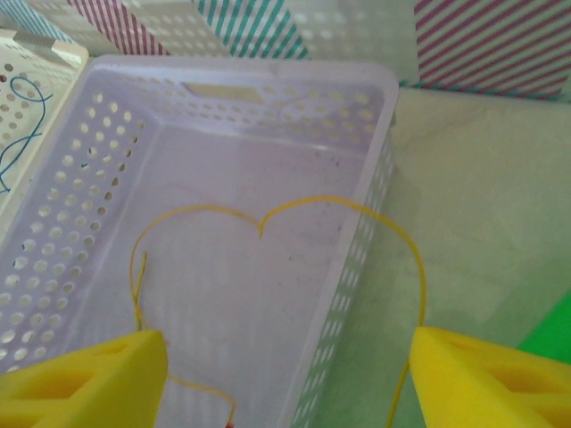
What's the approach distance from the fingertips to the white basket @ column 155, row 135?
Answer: Around 26.8 cm forward.
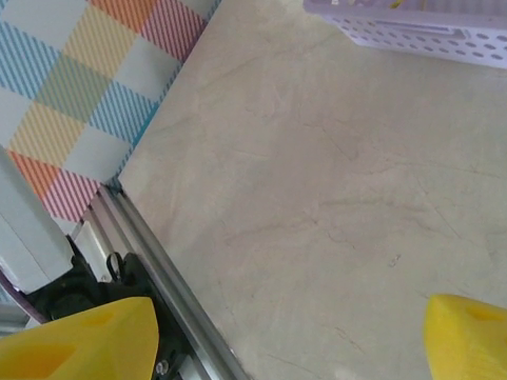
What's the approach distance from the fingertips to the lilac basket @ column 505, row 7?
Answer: Around 29.0 cm forward.
